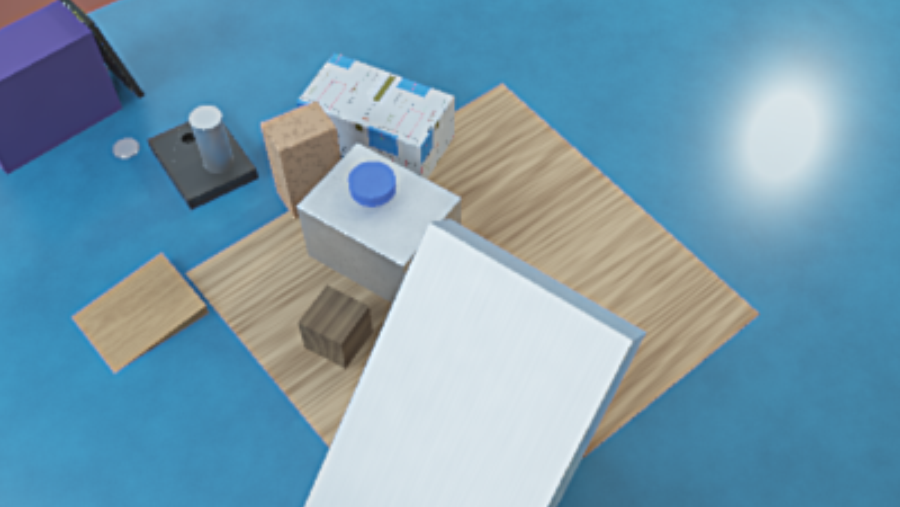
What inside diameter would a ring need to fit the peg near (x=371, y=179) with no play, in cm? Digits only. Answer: 3.1
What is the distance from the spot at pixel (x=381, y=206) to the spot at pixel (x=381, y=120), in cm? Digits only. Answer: 8.8
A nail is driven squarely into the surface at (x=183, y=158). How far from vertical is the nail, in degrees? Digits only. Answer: 0
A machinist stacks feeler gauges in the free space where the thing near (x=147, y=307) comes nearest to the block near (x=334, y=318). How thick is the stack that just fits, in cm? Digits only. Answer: 7.2
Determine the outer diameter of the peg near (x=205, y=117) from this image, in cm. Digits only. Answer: 2.1
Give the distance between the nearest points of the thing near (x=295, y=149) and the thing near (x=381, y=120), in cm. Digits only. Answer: 1.6
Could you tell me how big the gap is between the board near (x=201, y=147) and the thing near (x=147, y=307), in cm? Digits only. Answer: 4.5
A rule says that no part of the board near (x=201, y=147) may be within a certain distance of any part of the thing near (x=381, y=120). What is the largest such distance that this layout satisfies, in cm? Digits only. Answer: 4.5
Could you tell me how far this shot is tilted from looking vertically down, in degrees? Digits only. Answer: 35
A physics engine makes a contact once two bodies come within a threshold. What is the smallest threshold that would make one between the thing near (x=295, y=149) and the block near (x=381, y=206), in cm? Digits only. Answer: 0.9
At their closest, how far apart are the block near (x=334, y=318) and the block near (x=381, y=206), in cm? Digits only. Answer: 2.5
